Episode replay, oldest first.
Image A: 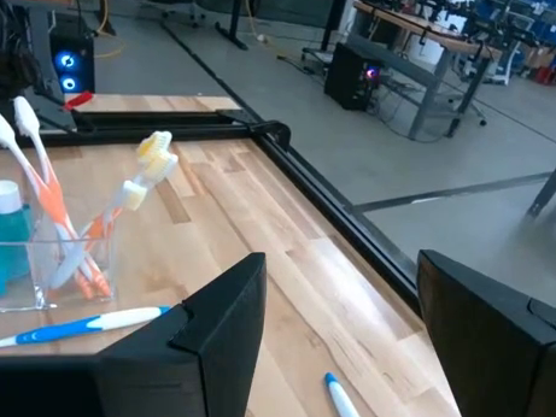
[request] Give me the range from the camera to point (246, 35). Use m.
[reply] 4.98m
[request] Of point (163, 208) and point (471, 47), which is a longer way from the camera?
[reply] point (471, 47)
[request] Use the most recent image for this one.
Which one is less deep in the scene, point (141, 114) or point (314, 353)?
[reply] point (314, 353)
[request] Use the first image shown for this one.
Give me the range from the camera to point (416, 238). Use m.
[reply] 2.12m
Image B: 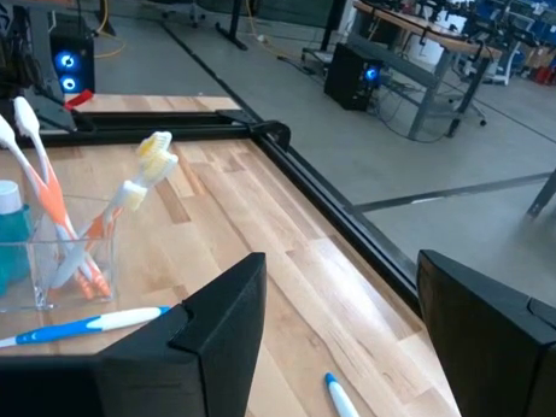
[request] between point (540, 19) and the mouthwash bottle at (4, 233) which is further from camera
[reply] point (540, 19)
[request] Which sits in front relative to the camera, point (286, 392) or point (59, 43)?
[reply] point (286, 392)
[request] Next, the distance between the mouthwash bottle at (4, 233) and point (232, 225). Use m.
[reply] 0.24m
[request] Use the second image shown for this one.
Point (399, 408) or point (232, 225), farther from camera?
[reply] point (232, 225)
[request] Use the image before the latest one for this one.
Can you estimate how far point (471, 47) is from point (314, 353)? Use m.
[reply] 3.35m
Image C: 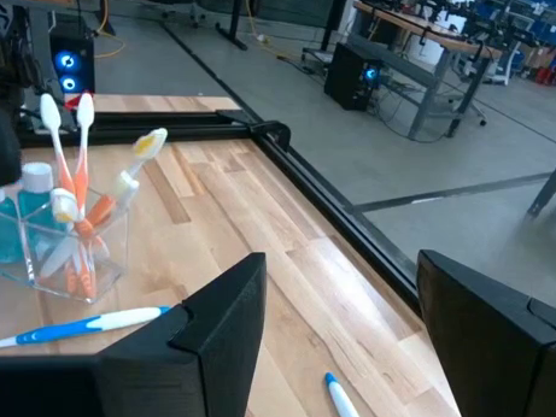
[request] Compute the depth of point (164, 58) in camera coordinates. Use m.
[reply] 3.58m
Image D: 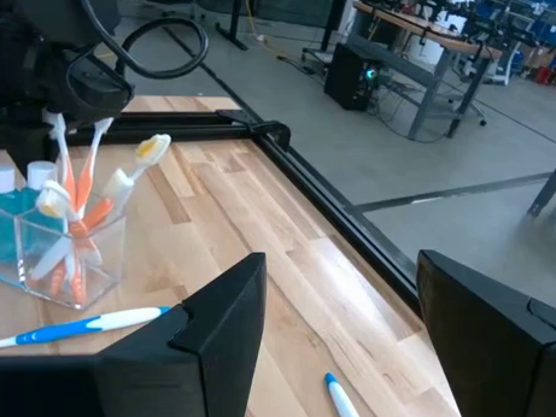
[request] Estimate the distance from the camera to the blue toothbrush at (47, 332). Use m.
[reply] 0.34m
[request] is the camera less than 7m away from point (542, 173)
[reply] yes
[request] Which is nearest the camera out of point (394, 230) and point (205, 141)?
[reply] point (205, 141)
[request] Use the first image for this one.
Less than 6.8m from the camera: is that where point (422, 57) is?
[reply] yes
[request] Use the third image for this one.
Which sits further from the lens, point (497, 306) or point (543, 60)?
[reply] point (543, 60)
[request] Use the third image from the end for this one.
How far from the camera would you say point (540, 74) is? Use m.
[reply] 5.24m
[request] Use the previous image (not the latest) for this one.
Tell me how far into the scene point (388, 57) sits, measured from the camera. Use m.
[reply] 3.38m
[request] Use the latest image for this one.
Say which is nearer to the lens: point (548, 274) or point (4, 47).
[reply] point (4, 47)
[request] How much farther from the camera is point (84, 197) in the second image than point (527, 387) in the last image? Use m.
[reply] 0.43m
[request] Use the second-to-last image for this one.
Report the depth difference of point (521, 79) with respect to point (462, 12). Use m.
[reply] 2.35m
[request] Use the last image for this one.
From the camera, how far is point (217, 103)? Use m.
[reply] 0.82m
